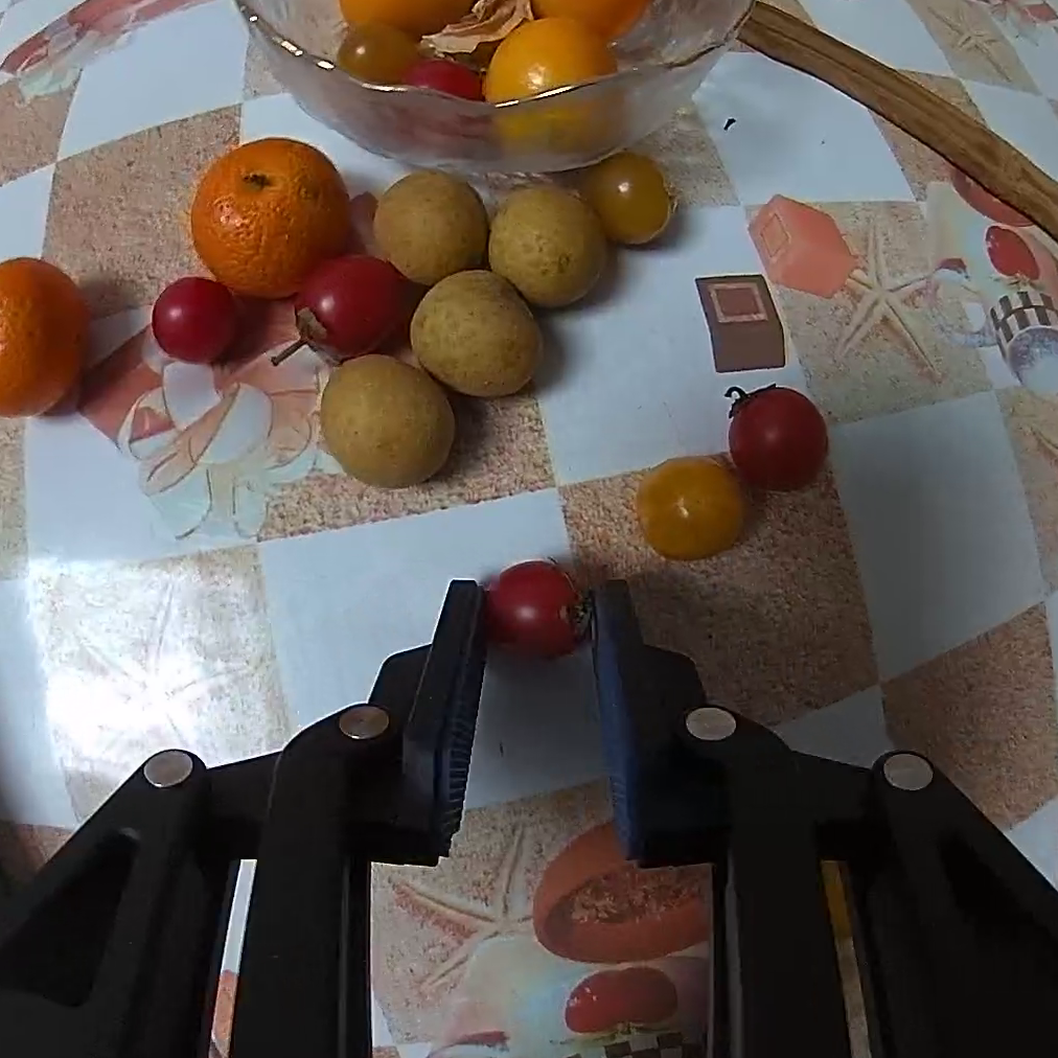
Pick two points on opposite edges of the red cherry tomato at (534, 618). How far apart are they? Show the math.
Actual span ≈ 1.8 cm
Opposite edges: (530, 561), (538, 656)
Span in pixels = √((538 − 530)² + (656 − 561)²) = 95 px
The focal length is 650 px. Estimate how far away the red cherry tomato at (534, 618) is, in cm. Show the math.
Depth = focal length × actual span / span in pixels = 650 × 1.8 / 95 = 12.3 cm
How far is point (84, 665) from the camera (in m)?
0.116
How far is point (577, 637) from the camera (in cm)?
11.6
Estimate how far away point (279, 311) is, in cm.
14.2
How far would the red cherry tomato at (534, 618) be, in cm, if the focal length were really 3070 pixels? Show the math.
Depth = focal length × actual span / span in pixels = 3070 × 1.8 / 95 = 58.2 cm
